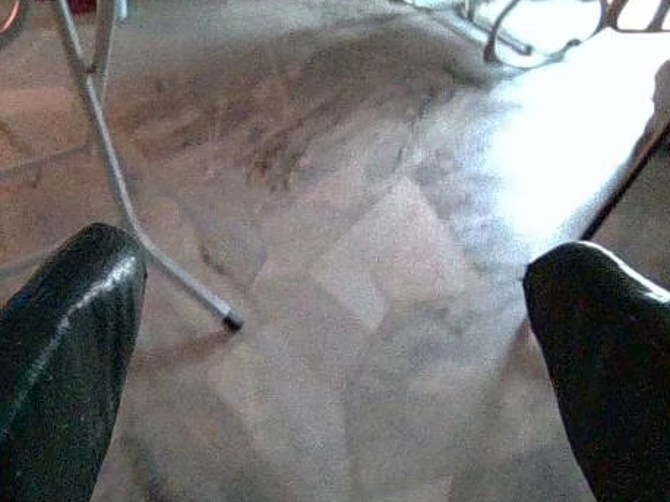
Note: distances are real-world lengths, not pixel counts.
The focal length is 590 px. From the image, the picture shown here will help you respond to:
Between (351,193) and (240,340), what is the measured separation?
0.433m

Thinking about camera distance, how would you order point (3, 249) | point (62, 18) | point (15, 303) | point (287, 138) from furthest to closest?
point (287, 138) → point (3, 249) → point (62, 18) → point (15, 303)

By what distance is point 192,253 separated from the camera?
1.037 meters

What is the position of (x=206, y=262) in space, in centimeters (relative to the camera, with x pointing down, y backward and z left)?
(2.0, -102.9, 22.5)

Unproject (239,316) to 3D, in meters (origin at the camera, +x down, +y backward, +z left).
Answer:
(0.106, -0.959, 0.157)

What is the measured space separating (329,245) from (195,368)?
13.98 inches

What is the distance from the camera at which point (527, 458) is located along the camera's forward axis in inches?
34.80

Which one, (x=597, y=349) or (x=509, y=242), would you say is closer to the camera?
(x=597, y=349)

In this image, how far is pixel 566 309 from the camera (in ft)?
0.307

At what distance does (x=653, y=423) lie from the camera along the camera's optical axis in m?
0.074

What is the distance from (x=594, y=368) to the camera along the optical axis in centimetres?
8.5

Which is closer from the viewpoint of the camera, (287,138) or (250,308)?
(250,308)

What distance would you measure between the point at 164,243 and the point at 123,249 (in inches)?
39.06

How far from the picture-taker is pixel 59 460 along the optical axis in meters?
0.066

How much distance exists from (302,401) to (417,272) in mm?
348

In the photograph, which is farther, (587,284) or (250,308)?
(250,308)

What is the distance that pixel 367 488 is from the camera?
0.813m

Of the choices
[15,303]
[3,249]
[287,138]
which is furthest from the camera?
[287,138]

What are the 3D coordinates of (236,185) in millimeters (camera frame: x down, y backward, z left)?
(-133, -1185, 200)

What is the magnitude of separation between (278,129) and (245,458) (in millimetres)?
773

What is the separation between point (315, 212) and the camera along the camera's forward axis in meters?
1.169

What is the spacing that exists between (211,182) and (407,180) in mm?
418

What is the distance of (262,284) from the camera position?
1.017 m
